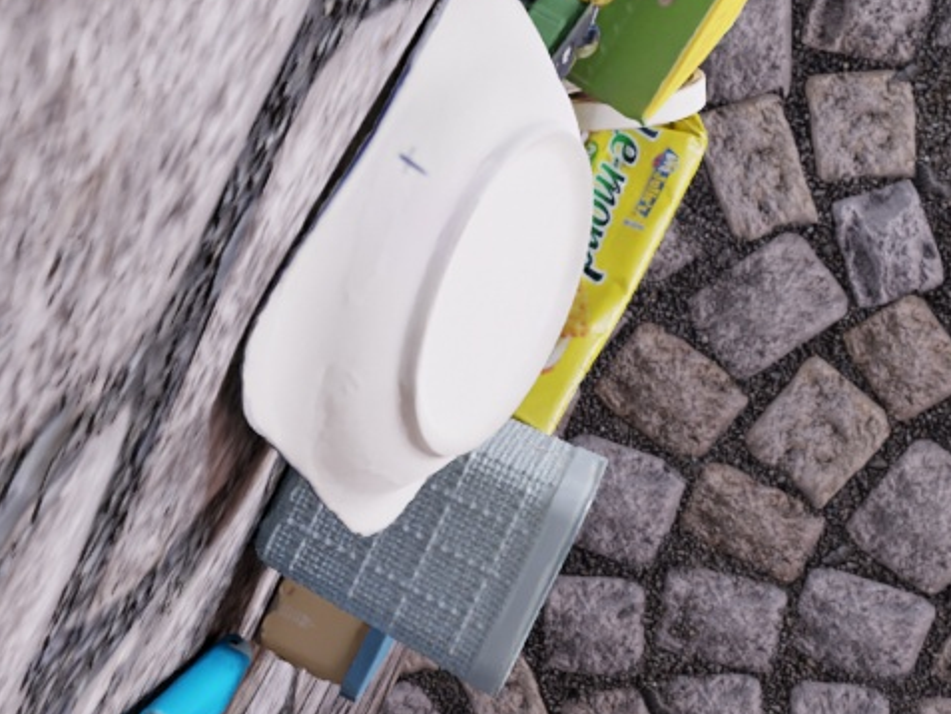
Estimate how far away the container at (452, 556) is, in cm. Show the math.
Endpoints: (283, 474), (546, 601)
Physical span ~ 11.7 cm
Apparent span = sqrt((546 - 283)**2 + (601 - 474)**2) = 292 px
Focal length ~ 1830 px
Distance = focal length * physical span / apparent span = 1830 * 11.7 / 292 = 73.3 cm
